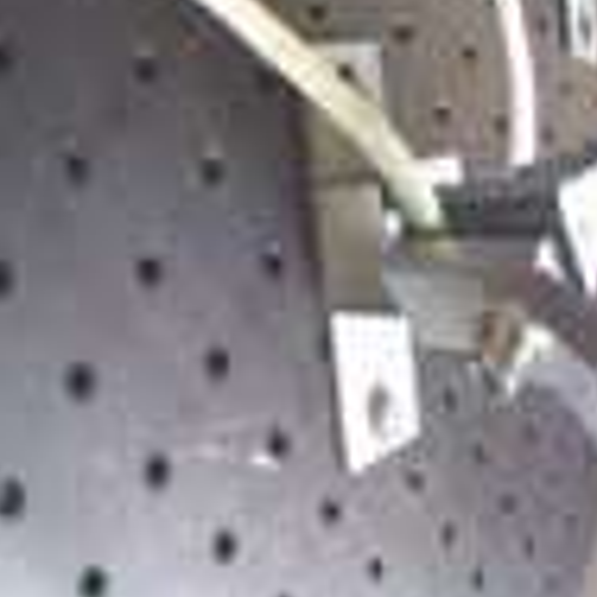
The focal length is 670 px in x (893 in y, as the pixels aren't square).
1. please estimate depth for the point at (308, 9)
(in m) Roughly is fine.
Approximately 0.18 m.
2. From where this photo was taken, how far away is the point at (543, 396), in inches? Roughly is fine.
Approximately 10 in.
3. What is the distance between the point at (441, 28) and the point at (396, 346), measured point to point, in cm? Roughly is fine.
Approximately 8 cm.
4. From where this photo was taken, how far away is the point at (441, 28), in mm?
Approximately 208 mm.
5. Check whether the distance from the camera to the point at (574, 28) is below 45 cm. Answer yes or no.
Yes.
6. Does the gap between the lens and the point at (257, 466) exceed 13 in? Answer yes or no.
No.
